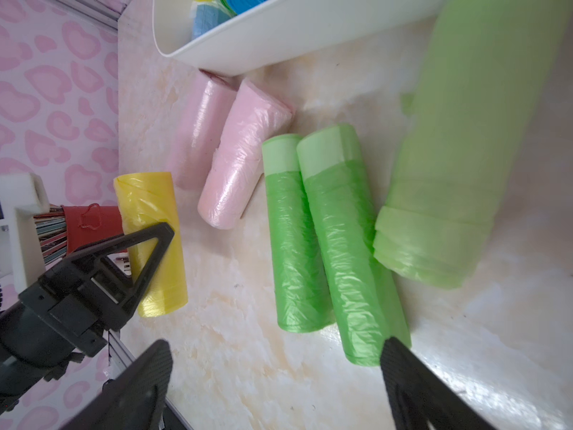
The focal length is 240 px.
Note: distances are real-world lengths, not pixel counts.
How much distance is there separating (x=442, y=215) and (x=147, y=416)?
0.146 metres

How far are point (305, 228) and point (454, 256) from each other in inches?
3.80

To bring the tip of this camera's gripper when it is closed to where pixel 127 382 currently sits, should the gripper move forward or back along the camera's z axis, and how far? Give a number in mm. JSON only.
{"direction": "back", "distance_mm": 26}

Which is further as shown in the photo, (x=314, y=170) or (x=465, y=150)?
(x=314, y=170)

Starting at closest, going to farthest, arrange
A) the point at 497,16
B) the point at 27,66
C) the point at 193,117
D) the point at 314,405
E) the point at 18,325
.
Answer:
1. the point at 497,16
2. the point at 18,325
3. the point at 314,405
4. the point at 193,117
5. the point at 27,66

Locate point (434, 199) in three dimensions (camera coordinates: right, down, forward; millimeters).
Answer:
(73, -7, 124)

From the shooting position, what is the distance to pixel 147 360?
0.078 m

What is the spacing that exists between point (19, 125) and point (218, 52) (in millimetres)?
564

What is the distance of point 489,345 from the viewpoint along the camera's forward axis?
15.0 centimetres

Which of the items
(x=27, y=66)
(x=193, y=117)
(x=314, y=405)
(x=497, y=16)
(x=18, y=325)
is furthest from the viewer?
(x=27, y=66)

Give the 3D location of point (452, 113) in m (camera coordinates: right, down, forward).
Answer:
(0.078, -0.045, 0.120)

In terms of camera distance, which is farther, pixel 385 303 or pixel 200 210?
pixel 200 210

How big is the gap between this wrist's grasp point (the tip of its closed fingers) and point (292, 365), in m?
0.172

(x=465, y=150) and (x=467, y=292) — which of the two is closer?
(x=465, y=150)

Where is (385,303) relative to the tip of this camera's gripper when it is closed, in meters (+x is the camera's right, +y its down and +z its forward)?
(0.067, 0.001, 0.060)

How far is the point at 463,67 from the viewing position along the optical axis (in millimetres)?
117

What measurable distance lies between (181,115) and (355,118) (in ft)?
0.931

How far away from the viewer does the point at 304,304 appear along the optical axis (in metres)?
0.187

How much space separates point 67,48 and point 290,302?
2.391ft

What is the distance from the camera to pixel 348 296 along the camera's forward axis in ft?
0.522

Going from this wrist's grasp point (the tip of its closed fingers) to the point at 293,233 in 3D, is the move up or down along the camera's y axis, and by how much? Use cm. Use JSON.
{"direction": "up", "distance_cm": 3.8}

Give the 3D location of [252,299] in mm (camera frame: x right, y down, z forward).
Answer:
(-40, 91, 274)

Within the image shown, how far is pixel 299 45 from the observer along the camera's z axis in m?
0.193

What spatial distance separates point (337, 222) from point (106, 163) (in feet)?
2.196

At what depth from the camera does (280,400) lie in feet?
0.827

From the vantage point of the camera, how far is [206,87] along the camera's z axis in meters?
0.245

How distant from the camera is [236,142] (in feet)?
0.714
